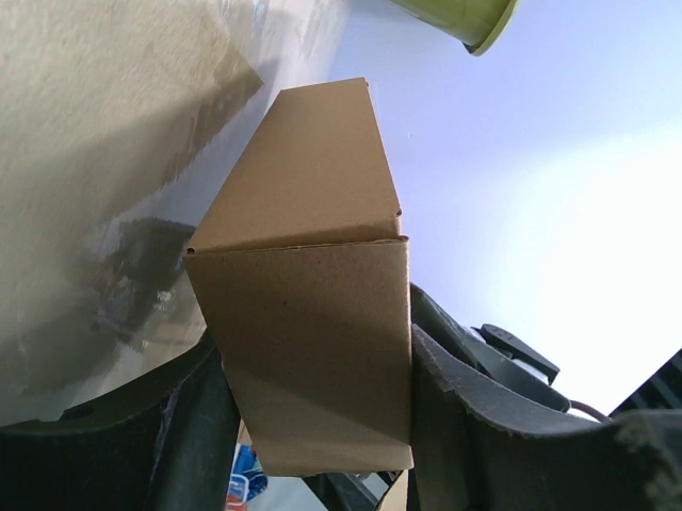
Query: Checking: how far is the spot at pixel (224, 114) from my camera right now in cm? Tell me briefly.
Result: Approximately 16.8 cm.
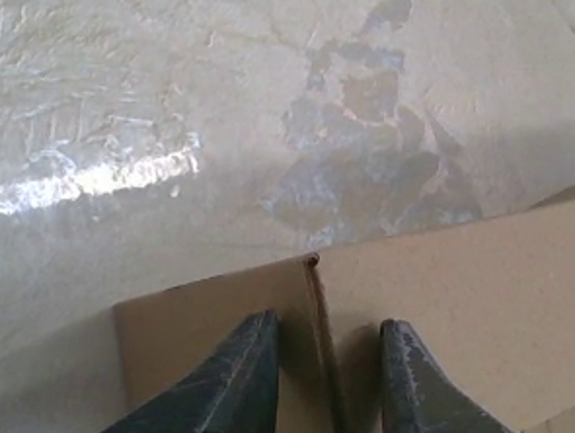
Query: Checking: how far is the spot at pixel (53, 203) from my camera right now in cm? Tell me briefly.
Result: Approximately 21.0 cm.
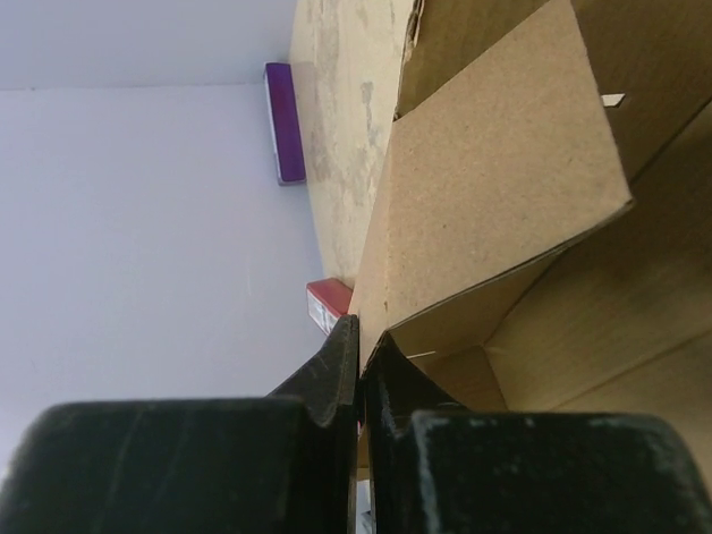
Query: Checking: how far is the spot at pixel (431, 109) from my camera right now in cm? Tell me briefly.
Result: Approximately 9.5 cm.
